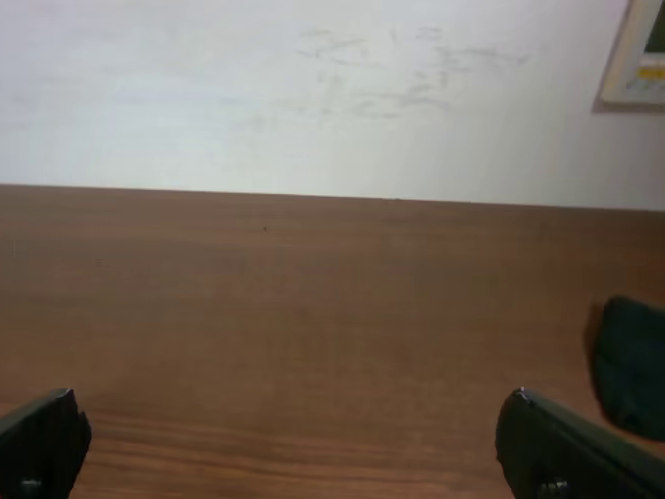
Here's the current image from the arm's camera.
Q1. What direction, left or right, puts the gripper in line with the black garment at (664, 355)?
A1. right

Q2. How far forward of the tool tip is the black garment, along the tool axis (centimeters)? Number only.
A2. 21.0

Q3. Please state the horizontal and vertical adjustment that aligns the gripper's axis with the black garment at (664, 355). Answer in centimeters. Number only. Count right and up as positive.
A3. 29.0, -14.8

